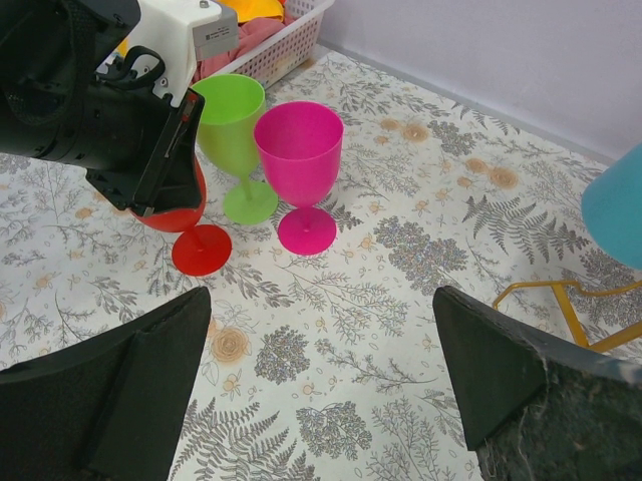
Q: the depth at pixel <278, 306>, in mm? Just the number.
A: 448
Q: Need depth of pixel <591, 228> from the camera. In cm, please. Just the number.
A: 27.6
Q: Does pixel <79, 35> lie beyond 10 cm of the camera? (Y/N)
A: Y
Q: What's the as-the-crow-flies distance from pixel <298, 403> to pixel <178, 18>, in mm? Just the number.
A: 340
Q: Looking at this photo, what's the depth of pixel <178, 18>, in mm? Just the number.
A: 236
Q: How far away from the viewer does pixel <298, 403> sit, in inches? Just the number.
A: 15.4
